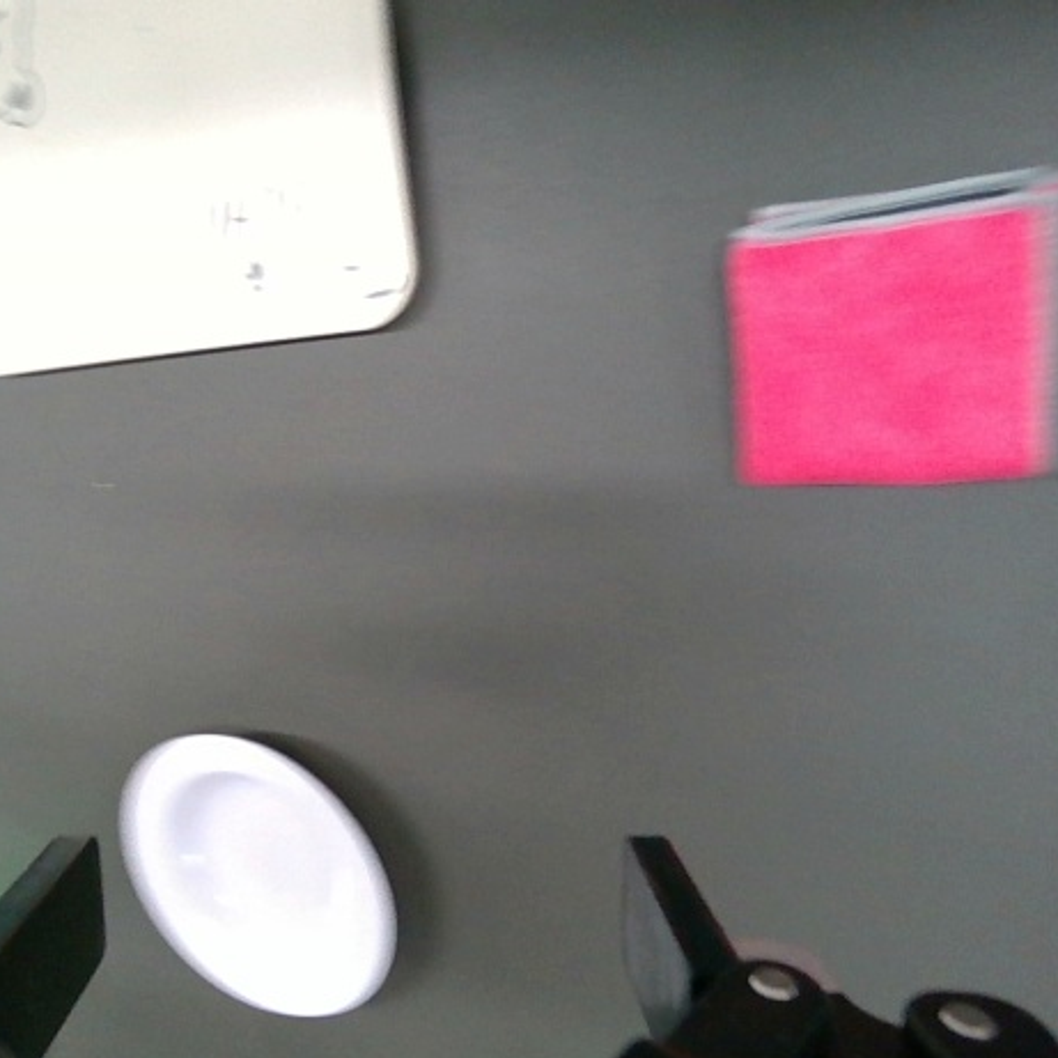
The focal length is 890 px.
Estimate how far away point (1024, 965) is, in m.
0.432
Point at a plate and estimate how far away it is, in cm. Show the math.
Pixel: (255, 873)
Edges: (156, 749), (360, 1003)
Size in pixels = √((360 − 156)² + (1003 − 749)²) = 326 px
Physical size ≈ 22.4 cm
Depth = focal length × physical size ÷ size in pixels = 890 × 22.4 ÷ 326 = 61.2 cm
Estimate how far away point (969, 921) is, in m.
0.439
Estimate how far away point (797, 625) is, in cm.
43.8
